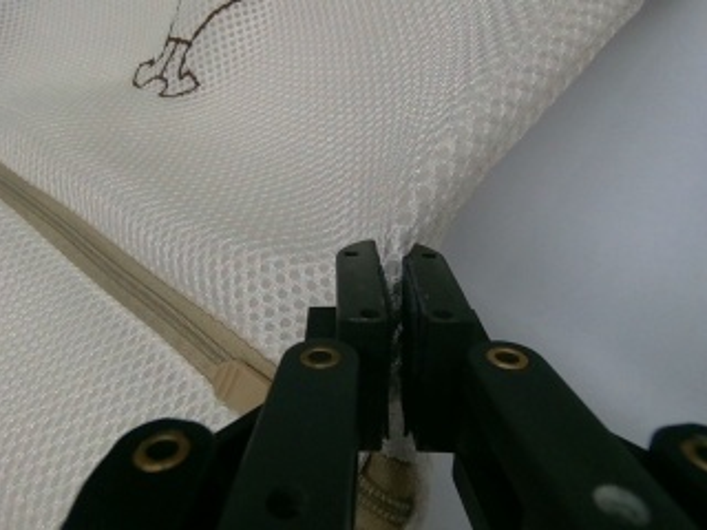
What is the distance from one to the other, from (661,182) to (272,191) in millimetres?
129

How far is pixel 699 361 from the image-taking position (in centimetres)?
12.5

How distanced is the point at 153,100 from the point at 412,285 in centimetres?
18.1

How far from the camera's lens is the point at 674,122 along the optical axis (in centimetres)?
16.2

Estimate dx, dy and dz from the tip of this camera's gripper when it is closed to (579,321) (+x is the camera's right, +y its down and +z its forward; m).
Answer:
(0.057, 0.009, 0.023)

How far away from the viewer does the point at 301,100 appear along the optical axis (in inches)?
7.63

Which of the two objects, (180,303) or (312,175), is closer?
(180,303)

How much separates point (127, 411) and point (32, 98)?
19.0 centimetres

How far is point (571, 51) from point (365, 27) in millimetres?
95

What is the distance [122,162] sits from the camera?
196mm

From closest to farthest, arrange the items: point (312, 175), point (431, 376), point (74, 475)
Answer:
point (431, 376)
point (74, 475)
point (312, 175)

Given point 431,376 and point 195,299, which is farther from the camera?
point 195,299

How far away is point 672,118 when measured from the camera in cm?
16.2

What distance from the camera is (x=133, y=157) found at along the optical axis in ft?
0.645

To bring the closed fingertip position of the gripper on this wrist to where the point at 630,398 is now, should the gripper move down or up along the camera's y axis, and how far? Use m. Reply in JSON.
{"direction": "down", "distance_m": 0.028}

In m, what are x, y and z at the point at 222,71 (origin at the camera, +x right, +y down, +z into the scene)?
(-0.058, -0.085, 0.210)

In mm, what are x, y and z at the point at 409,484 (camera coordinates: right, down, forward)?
(11, 42, 92)

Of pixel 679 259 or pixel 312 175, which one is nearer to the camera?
pixel 679 259

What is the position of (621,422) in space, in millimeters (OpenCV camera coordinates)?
(68, 40, 122)

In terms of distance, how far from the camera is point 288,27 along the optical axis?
0.682 feet

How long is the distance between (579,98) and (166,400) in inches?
6.70

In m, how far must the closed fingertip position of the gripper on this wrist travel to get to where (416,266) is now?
0.020

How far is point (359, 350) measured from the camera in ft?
0.257

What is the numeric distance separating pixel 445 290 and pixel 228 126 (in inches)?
5.77

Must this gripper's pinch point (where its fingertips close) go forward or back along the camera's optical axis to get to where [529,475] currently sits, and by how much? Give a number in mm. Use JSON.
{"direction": "back", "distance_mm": 59}

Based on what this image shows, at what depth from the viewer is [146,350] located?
139mm

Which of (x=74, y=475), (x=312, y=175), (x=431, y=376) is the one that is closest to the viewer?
(x=431, y=376)
